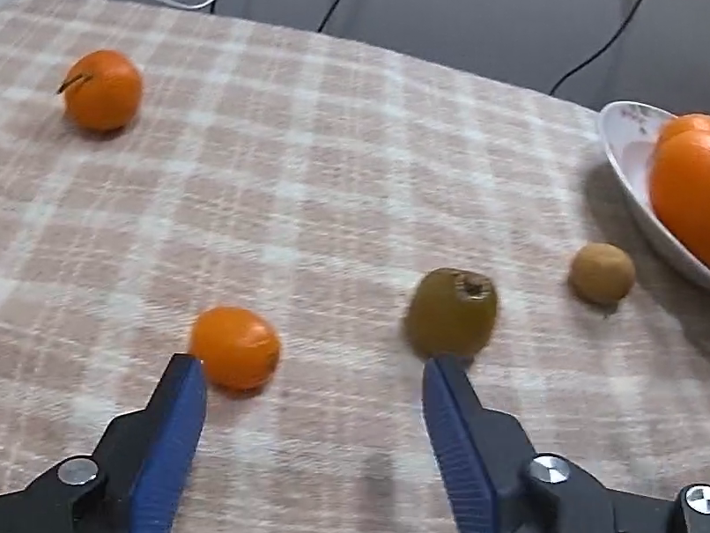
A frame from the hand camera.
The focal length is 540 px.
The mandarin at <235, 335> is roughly 2.8 centimetres across.
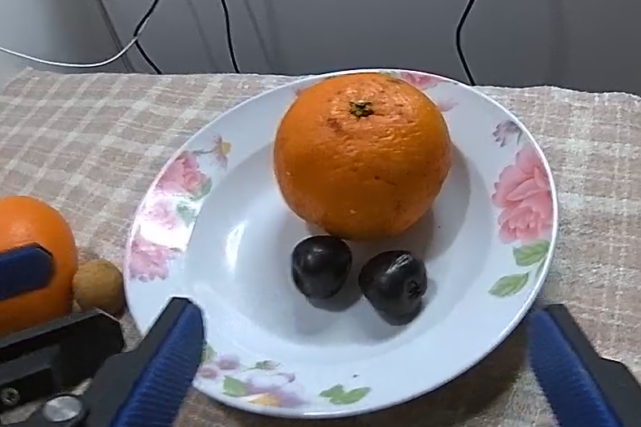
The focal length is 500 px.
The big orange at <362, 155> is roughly 7.0 centimetres across.
